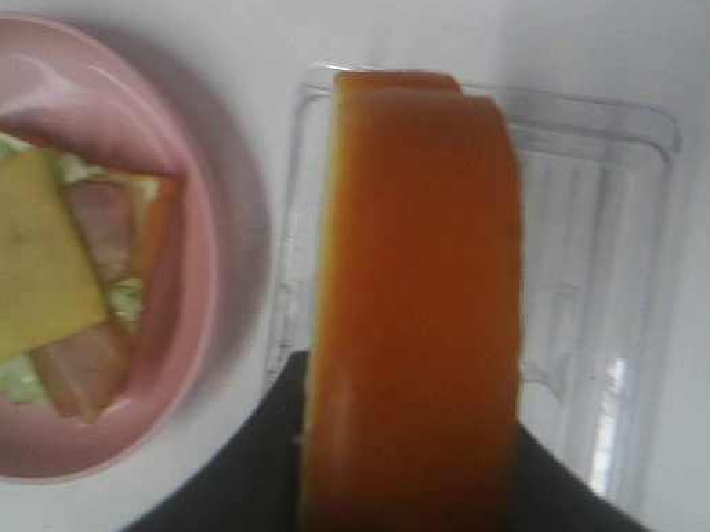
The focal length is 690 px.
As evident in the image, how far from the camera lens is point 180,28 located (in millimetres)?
305

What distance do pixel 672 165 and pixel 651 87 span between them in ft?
0.100

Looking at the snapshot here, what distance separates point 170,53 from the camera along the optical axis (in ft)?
1.012

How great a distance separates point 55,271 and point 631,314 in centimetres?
23.7

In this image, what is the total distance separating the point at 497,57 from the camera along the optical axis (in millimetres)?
271

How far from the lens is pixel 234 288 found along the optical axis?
1.032ft

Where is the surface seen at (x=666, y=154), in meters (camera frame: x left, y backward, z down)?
(-0.119, -0.259, -0.043)

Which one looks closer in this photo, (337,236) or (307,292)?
(337,236)

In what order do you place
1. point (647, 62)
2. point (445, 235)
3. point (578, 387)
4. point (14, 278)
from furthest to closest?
1. point (14, 278)
2. point (578, 387)
3. point (647, 62)
4. point (445, 235)

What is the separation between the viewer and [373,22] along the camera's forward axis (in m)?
0.282

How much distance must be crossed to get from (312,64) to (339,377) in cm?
24.4

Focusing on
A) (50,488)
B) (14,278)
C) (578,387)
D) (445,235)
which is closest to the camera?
(445,235)

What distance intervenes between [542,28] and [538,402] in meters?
0.150

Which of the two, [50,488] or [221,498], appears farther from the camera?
[50,488]

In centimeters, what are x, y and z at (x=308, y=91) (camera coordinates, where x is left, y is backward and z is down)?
(2.0, -29.4, -7.5)

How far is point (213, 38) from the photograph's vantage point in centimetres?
30.2

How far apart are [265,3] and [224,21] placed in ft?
0.068

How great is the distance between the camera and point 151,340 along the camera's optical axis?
1.031 feet

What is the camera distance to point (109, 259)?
11.54 inches

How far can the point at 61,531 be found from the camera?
35.2cm

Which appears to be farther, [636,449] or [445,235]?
[636,449]

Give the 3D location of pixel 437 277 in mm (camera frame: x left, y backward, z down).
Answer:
(-8, -70, 1)

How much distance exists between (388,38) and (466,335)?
0.768 feet
